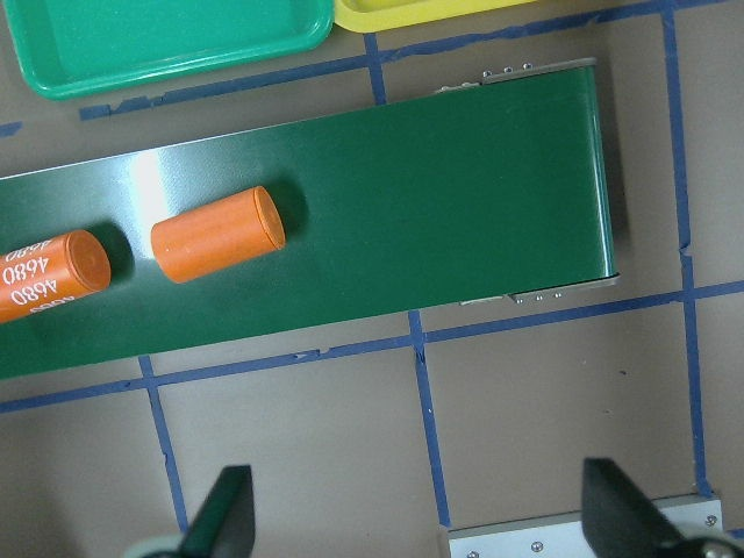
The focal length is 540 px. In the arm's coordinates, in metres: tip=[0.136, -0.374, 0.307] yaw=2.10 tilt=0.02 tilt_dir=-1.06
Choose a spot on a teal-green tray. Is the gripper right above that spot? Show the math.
Teal-green tray: pixel (78, 47)
Where the gripper would land: (398, 305)
Error right in the picture ≈ -0.255 m
Error up in the picture ≈ 0.222 m
Picture right, in the arm's axes = (cos(yaw), sin(yaw)) = (cos(2.10), sin(2.10)) = (-0.505, 0.863)
Picture up, in the arm's axes = (-sin(yaw), cos(yaw)) = (-0.863, -0.505)
Move = error right × picture right + error up × picture up = -0.255 × (-0.505, 0.863) + 0.222 × (-0.863, -0.505) = (-0.063, -0.332) m
New position = tip + move = (0.136, -0.374) + (-0.063, -0.332) = (0.073, -0.706) m
Length of the move = √((-0.063)² + (-0.332)²) = 0.338 m
Lined up (within 0.02 m)? 0.338 ≥ 0.02, so no
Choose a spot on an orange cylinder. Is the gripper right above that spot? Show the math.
Orange cylinder: pixel (213, 237)
Where the gripper would land: (398, 305)
Error right in the picture ≈ -0.125 m
Error up in the picture ≈ 0.066 m
Picture right, in the arm's axes = (cos(yaw), sin(yaw)) = (cos(2.10), sin(2.10)) = (-0.505, 0.863)
Picture up, in the arm's axes = (-sin(yaw), cos(yaw)) = (-0.863, -0.505)
Move = error right × picture right + error up × picture up = -0.125 × (-0.505, 0.863) + 0.066 × (-0.863, -0.505) = (0.006, -0.141) m
New position = tip + move = (0.136, -0.374) + (0.006, -0.141) = (0.142, -0.515) m
Length of the move = √(0.006² + (-0.141)²) = 0.141 m
Lined up (within 0.02 m)? 0.141 ≥ 0.02, so no
